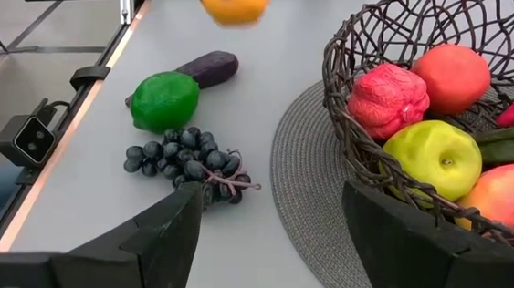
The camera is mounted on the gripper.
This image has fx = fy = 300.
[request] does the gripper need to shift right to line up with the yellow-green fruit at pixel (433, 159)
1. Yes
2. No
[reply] 1
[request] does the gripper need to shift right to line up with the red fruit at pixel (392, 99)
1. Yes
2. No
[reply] 1
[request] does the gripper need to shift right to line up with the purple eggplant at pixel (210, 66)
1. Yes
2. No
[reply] 2
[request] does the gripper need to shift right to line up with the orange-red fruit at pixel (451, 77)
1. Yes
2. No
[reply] 1
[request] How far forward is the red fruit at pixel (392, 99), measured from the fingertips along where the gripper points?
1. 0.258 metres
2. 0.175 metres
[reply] 2
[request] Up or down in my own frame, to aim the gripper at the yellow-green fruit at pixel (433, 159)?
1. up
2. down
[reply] 2
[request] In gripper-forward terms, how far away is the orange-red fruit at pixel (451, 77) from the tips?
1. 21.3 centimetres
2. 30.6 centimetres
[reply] 1
